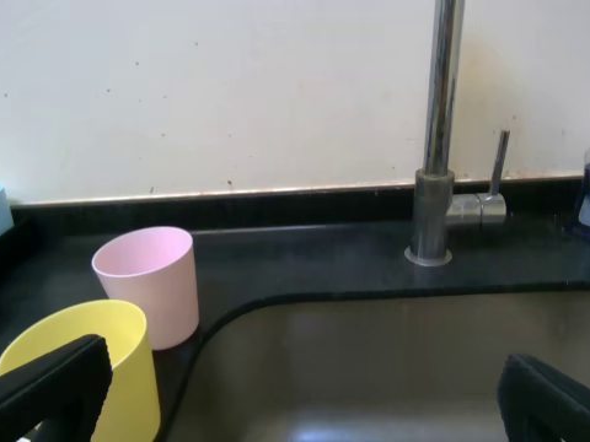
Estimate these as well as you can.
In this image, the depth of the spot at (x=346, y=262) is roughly 42.5 cm.
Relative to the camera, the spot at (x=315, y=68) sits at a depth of 44.0 cm.
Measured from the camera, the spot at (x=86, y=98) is 46.1 cm away.
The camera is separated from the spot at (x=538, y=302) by 37.0 cm.
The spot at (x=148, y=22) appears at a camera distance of 42.5 cm.
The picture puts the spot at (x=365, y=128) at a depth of 46.7 cm.
